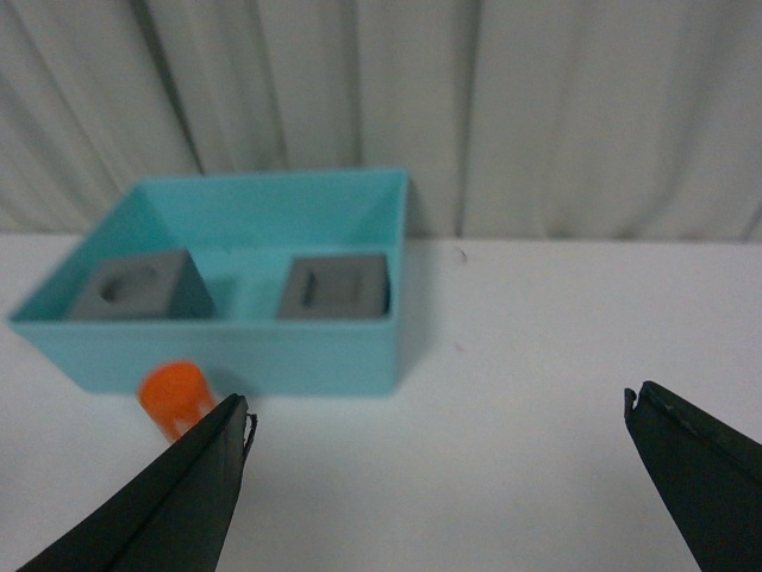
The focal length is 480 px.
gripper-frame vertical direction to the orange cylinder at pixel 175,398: Down
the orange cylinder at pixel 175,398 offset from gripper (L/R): Left 15.3 cm
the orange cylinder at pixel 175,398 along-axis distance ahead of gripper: 17.3 cm
